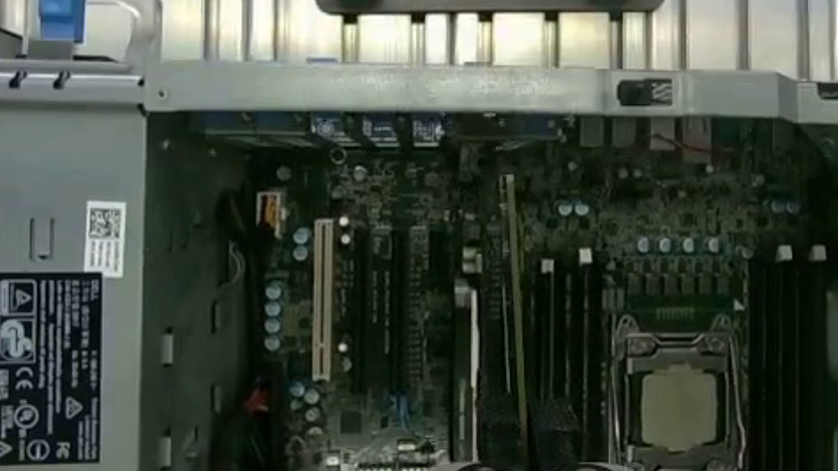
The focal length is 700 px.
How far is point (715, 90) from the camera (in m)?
0.25
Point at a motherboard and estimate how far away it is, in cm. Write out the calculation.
Location: (491, 284)
Edges: (263, 306), (750, 306)
Apparent size = 750 - 263 = 487 px
True size ≈ 27.5 cm
Distance from the camera = focal length × true size / apparent size = 700 × 27.5 / 487 = 39.5 cm
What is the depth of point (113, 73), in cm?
23.6
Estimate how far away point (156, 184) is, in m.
0.25
